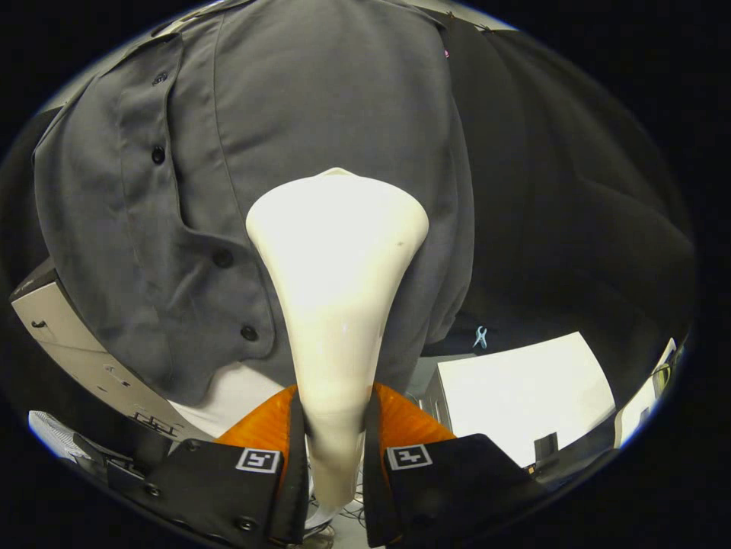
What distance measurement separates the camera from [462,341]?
127.6 cm

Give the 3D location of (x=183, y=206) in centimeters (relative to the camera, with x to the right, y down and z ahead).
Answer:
(-14.4, -6.5, 14.9)

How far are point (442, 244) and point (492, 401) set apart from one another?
0.534 meters

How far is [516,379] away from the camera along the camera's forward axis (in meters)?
0.517

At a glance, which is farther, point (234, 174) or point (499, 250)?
point (499, 250)

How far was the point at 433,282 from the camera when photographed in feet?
0.643

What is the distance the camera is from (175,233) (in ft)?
0.513

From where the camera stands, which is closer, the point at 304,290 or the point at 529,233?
the point at 304,290

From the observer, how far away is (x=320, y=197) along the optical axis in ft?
0.428

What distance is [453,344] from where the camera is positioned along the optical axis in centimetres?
128.7

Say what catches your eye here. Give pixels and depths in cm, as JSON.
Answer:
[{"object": "small blue clip", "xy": [480, 335], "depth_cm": 120.8}, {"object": "grey button-up shirt", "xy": [313, 114], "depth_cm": 13.1}, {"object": "cream-white garment steamer", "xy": [336, 259], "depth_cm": 12.5}]

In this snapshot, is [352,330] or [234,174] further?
[234,174]

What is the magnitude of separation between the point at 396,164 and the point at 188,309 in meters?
0.229

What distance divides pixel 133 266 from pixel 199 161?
0.156 meters

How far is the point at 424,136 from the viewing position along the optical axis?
5.60 inches

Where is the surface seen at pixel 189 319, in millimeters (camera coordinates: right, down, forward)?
(-171, 51, 191)

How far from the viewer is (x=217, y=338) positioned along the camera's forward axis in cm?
19.8

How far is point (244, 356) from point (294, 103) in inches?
10.02
